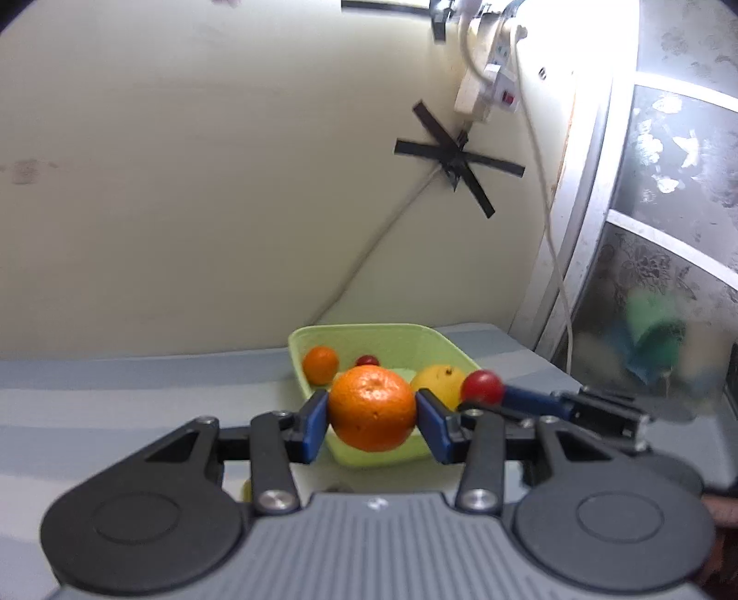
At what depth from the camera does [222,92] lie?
0.795ft

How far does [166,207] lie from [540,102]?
0.522 m

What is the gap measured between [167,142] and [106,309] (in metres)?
0.181

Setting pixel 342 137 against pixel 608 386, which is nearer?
pixel 342 137

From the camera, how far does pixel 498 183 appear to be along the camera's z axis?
445mm

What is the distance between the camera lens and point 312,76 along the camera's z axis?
0.896 feet

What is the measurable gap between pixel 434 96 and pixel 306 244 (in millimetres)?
231

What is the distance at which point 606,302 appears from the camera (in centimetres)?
50.1

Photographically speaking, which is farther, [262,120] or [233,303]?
[233,303]

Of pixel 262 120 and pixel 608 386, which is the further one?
pixel 608 386

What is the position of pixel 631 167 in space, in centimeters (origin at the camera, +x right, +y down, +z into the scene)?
(42.3, -25.0, 41.3)

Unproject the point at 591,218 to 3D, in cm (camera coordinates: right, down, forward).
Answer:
(37.1, -17.3, 49.3)

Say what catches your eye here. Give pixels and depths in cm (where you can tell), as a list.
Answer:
- taped black cross [455, 154]: 38.1 cm
- orange mandarin [371, 408]: 13.1 cm
- power strip [485, 87]: 29.4 cm
- red tomato [482, 387]

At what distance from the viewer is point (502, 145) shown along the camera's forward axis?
41.6 centimetres

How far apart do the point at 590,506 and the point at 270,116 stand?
1.158ft

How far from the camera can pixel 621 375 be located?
1.597 feet

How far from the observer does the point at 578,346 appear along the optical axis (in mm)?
563

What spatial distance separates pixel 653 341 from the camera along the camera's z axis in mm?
427
